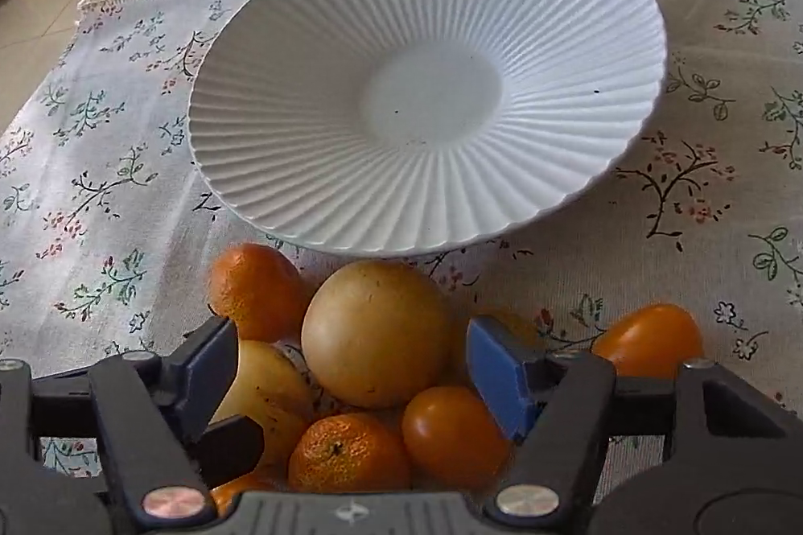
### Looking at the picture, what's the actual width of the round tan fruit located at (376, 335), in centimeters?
5.0 centimeters

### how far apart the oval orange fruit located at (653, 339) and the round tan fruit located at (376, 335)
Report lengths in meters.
0.083 meters

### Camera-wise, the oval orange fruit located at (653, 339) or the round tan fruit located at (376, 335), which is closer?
The oval orange fruit

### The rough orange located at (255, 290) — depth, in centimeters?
20.7 centimeters

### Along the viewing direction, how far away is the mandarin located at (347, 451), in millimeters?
165 millimeters

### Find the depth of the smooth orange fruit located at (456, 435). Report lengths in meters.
0.161 meters

